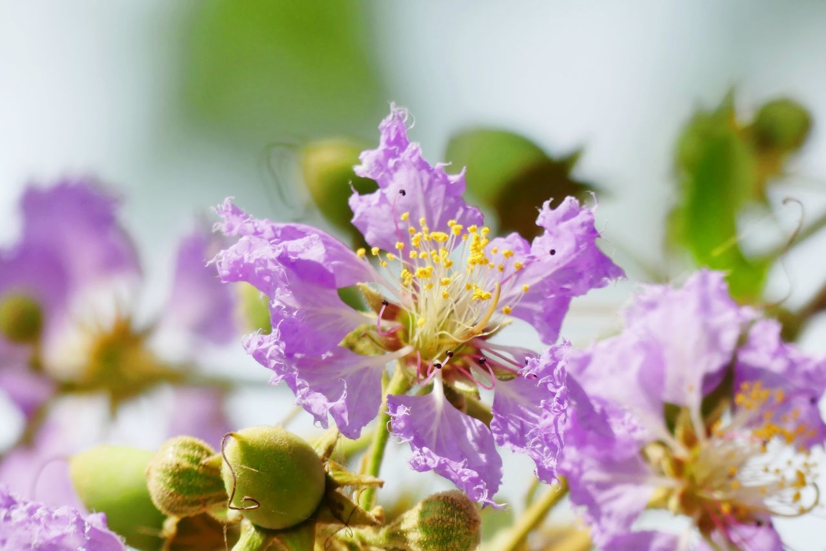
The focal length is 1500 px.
more distant of the lagerstroemia speciosa flower at pixel x=419, y=312 / the round green seed pod at pixel x=273, y=477: lagerstroemia speciosa flower
farthest of the yellow stamen cluster at pixel x=448, y=281 and pixel x=663, y=412: pixel x=663, y=412
depth of the veined petal at pixel x=284, y=253 (cm): 24.0
